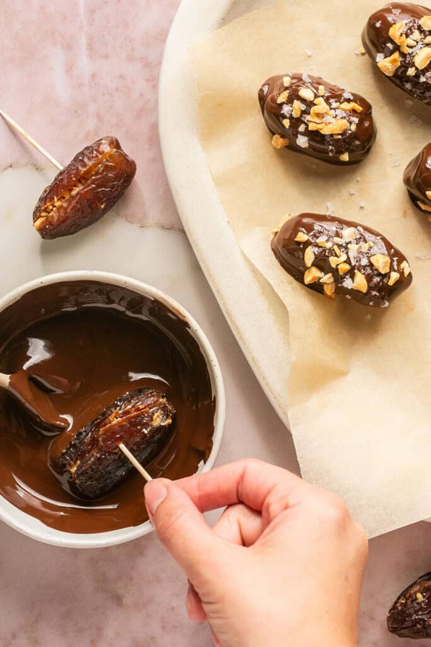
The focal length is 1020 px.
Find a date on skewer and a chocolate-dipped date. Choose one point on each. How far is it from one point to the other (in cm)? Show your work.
Date on skewer: pixel (105, 440), depth ≈ 35.2 cm
Chocolate-dipped date: pixel (342, 259), depth ≈ 35.4 cm
Gap across the image ≈ 10.3 cm
Depth gap = 35.4 - 35.2 = 0.2 cm
Distance = √(gap across the image² + depth gap²) = √(10.3² + 0.2²) = 10.3 cm
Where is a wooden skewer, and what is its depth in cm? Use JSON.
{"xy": [134, 462], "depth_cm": 34.4}
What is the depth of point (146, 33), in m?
0.39
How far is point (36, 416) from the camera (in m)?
0.36
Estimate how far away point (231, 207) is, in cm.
37.0
